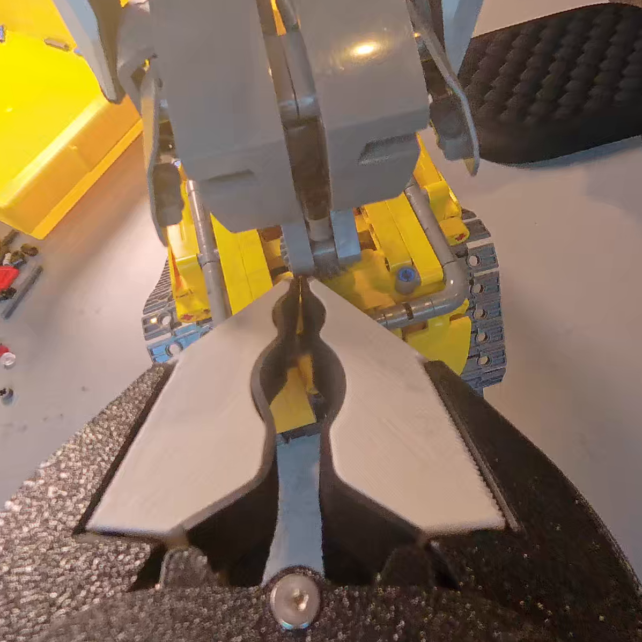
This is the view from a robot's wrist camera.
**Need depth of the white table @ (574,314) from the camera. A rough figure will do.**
Roughly 260 mm from the viewpoint.

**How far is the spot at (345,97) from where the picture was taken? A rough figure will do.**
It's about 96 mm away.

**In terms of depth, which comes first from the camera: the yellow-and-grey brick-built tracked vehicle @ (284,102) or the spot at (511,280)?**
The yellow-and-grey brick-built tracked vehicle @ (284,102) is closest.

